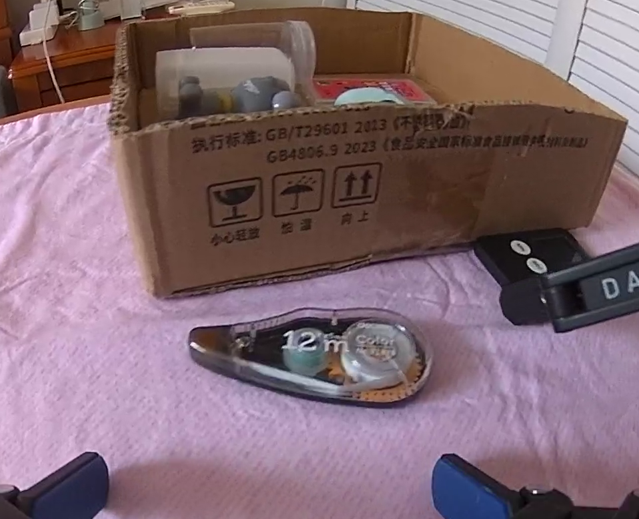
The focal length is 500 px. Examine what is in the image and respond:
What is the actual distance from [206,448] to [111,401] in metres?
0.04

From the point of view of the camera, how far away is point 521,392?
17.6cm

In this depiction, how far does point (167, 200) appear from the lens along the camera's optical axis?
6.67 inches

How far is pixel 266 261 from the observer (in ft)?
0.67

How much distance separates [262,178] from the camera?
0.585 ft

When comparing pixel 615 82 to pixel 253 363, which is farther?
pixel 615 82

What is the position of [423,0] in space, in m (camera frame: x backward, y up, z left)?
(-0.936, 0.554, -0.227)

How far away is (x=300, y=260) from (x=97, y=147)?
18.9 centimetres

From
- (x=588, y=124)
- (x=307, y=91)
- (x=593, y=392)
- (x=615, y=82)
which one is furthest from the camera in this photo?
(x=615, y=82)

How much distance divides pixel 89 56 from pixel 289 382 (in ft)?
2.67

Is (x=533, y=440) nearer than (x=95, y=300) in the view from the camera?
Yes

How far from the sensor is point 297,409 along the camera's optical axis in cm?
16.4

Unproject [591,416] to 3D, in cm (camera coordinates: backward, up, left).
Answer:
(-16.9, -5.7, -11.0)

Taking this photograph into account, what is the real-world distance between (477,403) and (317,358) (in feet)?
0.20

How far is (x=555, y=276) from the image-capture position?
0.463ft

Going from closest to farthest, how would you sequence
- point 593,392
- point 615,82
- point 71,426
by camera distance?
point 71,426, point 593,392, point 615,82

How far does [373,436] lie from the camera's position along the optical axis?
157 millimetres

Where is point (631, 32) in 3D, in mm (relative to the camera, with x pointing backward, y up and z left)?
(-486, 299, -391)

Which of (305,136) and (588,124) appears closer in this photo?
(305,136)

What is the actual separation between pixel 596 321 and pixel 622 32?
57.0 cm

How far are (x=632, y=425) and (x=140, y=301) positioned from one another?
21.3cm

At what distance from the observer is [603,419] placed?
168 millimetres

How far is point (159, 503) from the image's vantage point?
0.431 ft
